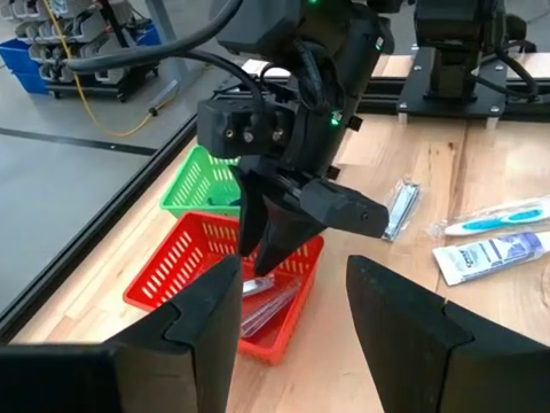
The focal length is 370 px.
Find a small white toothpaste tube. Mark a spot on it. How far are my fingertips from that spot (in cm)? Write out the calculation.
Where the fingertips would meet: at (297, 274), depth ~ 11.0 cm
Small white toothpaste tube: at (470, 262), depth ~ 32.6 cm
Ahead = object depth - fingertip depth = 32.6 - 11.0 = 21.6 cm
Right of the fingertips ~ 17.3 cm
Down from the fingertips ~ 2.7 cm
Total distance = sqrt(ahead**2 + right**2 + down**2) = sqrt(21.6**2 + 17.3**2 + 2.7**2) = 27.8 cm
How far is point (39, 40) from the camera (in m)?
2.82
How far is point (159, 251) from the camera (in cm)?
35.3
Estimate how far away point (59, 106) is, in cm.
312.4
